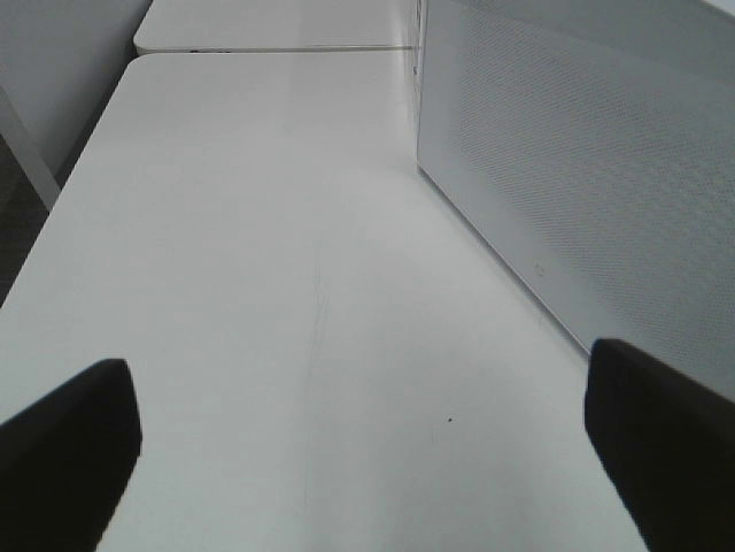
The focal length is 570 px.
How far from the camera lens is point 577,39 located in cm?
31.5

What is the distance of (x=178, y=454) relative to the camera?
1.226ft

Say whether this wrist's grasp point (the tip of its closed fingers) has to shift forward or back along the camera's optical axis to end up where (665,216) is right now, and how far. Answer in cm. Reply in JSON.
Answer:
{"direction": "forward", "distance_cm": 18.2}

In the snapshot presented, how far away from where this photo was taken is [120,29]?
28.41 inches

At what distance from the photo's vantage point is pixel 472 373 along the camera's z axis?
1.336 ft

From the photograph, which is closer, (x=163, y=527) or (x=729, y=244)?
(x=729, y=244)

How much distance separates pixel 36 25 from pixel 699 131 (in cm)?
58.8

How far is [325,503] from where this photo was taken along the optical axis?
13.82 inches

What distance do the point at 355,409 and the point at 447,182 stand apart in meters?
0.22

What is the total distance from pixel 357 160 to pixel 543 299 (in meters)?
0.23

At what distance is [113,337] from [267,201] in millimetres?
178

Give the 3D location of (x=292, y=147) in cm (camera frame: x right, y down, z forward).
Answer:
(-7.5, -10.6, 58.2)

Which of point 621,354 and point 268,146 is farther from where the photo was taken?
point 268,146

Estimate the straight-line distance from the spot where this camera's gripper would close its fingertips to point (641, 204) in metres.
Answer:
0.25

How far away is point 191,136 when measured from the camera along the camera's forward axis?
0.60 metres

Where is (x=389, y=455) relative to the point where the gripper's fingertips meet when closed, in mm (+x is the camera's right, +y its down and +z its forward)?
(16, 101, 248)

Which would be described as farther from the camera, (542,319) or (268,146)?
(268,146)

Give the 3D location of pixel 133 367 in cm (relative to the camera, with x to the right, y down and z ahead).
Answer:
(-16.9, 8.5, 41.7)

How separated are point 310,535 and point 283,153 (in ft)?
1.19

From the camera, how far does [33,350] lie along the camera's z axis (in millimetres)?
429

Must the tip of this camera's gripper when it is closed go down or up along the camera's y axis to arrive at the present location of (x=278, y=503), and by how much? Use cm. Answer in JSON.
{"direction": "down", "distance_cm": 12.3}

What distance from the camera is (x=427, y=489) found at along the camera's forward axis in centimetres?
35.5

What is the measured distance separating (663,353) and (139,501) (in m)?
0.33

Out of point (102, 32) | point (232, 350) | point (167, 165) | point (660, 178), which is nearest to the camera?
point (660, 178)

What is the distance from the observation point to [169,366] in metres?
0.42

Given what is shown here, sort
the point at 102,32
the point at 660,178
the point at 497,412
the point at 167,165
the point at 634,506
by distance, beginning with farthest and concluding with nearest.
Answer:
the point at 102,32 → the point at 167,165 → the point at 497,412 → the point at 660,178 → the point at 634,506

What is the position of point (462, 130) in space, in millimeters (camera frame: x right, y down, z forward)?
(77, -96, 452)
